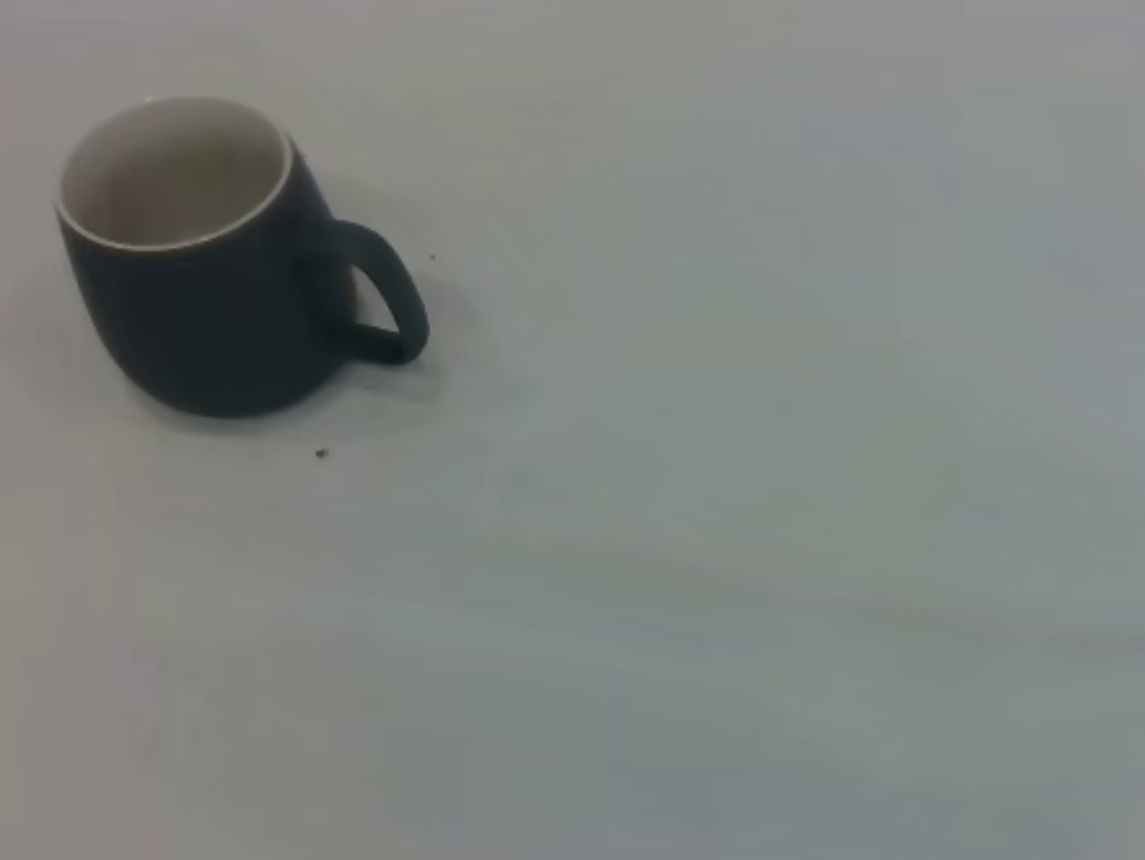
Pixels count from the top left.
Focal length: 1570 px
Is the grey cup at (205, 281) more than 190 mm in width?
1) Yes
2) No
2

